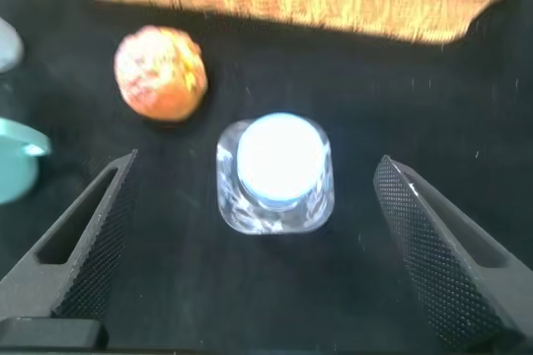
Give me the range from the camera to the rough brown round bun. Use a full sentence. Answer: Looking through the camera, the rough brown round bun is about 24.8 centimetres away.
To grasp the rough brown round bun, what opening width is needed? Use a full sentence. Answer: The physical width of the rough brown round bun comes out to 7.3 centimetres.
